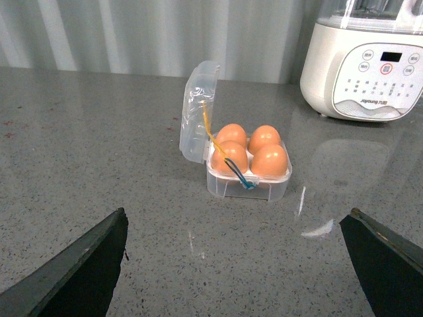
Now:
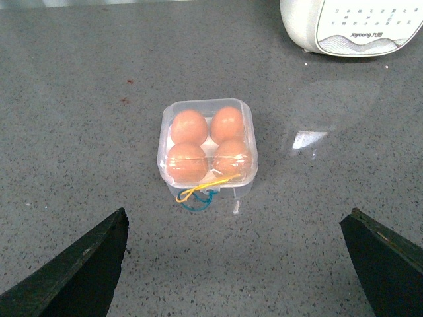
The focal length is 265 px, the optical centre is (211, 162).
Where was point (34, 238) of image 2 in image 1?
[79, 209]
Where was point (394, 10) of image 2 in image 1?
[394, 84]
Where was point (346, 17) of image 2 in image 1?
[356, 86]
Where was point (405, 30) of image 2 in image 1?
[405, 101]
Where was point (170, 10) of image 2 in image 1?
hidden
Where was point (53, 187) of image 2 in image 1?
[102, 177]
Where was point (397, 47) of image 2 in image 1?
[400, 115]
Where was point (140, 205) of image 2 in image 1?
[180, 196]
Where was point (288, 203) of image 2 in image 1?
[318, 210]
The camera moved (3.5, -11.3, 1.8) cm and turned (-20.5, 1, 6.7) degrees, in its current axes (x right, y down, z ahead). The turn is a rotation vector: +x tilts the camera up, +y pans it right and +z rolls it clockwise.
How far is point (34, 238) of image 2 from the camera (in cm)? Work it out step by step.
In image 1: (79, 209)
Lens distortion: small
Without the rotation = (79, 209) rotated by (20.5, -1, -6.7) degrees = (75, 129)
Disparity in y = 129 − 238 = -109 px
Pixels from centre = 129 − 162 = -33 px
Depth = (focal length × move down − pixels from centre × move ahead) ÷ disparity = (265 × (-11.3) − (-33) × 1.8) ÷ (-109) = (-2994.5 − (-59.4)) ÷ (-109) = -2935.1 ÷ (-109) = 26.9 cm
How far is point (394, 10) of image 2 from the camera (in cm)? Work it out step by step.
In image 1: (394, 84)
Lens distortion: small
Without the rotation = (394, 84) rotated by (20.5, -1, -6.7) degrees = (407, -62)
Disparity in y = -62 − 10 = -72 px
Pixels from centre = -62 − 162 = -224 px
Depth = (focal length × move down − pixels from centre × move ahead) ÷ disparity = (265 × (-11.3) − (-224) × 1.8) ÷ (-72) = (-2994.5 − (-403.2)) ÷ (-72) = -2591.3 ÷ (-72) = 36.0 cm
